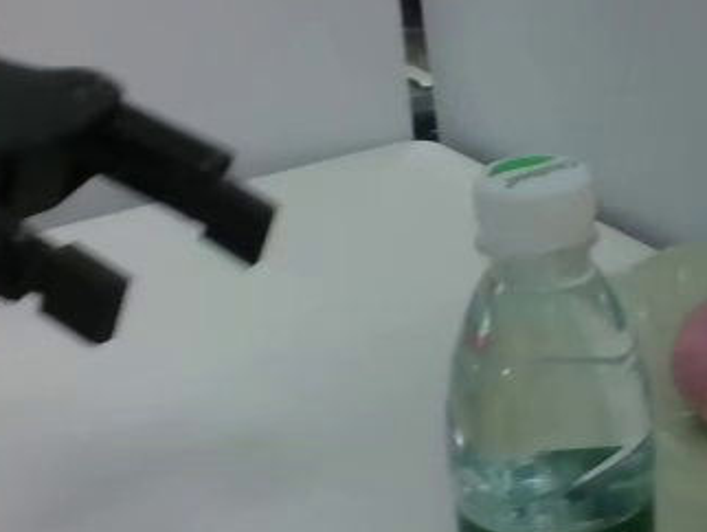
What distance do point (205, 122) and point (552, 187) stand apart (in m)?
0.62

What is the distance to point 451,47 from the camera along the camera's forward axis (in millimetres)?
935

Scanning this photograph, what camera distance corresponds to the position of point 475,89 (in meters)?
0.92

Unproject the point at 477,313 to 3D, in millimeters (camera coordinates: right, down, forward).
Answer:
(34, 13, 363)

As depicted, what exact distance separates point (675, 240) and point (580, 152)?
0.332ft

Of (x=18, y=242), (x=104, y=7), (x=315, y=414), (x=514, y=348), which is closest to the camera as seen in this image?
(x=514, y=348)

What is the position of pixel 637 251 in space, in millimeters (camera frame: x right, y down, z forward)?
(160, -8, 740)

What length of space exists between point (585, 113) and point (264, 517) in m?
0.36

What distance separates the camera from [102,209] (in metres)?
0.93

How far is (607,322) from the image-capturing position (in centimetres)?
35.7

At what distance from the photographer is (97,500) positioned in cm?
57.5

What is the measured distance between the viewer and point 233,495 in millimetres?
563

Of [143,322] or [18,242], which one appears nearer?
[18,242]

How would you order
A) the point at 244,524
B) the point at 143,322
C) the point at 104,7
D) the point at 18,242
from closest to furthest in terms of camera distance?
the point at 18,242 < the point at 244,524 < the point at 143,322 < the point at 104,7

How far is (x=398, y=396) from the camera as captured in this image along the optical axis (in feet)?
2.05

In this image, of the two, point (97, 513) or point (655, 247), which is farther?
point (655, 247)

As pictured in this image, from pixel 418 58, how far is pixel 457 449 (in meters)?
0.65

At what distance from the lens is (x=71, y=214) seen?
3.015 feet

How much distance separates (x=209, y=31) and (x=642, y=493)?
2.011 ft

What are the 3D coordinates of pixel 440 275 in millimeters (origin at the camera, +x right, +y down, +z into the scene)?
(49, 5, 749)

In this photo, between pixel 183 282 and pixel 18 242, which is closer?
pixel 18 242

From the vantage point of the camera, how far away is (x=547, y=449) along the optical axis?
1.170 feet

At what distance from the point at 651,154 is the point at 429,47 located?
27.5 centimetres
